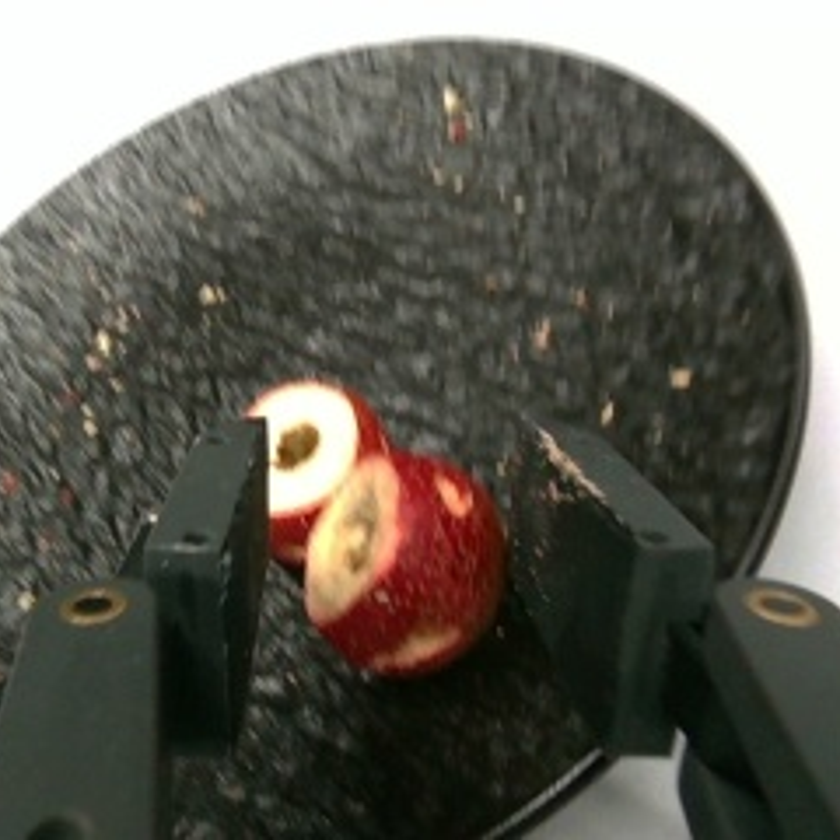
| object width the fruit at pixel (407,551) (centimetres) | 2.4 |
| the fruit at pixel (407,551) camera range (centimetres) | 8.9 |
